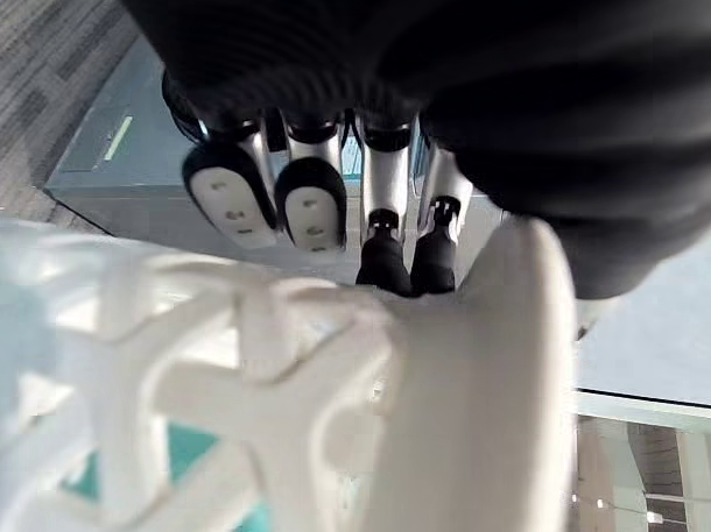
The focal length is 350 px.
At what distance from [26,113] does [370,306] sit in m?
0.88

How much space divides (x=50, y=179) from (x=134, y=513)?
2.828ft

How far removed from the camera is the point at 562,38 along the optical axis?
0.119ft

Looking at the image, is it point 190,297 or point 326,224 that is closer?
point 190,297

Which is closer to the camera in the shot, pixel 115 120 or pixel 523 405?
pixel 523 405

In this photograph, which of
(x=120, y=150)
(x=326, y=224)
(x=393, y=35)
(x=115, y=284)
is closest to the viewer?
(x=393, y=35)

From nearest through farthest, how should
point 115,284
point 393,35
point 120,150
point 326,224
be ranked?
1. point 393,35
2. point 115,284
3. point 326,224
4. point 120,150

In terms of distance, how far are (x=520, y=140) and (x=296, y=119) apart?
0.168ft

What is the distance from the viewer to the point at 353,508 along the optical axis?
5.1cm

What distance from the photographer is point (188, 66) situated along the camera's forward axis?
0.176 ft

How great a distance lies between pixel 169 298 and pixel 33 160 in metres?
0.84

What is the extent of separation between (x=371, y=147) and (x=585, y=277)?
0.246ft

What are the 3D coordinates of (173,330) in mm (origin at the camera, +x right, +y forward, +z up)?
(-30, 59, -11)

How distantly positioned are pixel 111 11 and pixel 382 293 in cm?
103.7

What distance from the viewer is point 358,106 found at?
0.187 ft

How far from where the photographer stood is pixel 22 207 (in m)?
0.65

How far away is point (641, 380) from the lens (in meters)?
0.76

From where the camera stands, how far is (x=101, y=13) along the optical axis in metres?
0.76

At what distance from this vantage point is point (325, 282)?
71mm

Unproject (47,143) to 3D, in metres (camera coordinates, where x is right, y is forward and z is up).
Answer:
(-0.577, 0.681, 0.228)

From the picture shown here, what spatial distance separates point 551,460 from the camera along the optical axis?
4.1 cm

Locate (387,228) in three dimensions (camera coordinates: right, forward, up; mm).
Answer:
(12, 133, 14)

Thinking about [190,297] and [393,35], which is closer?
[393,35]
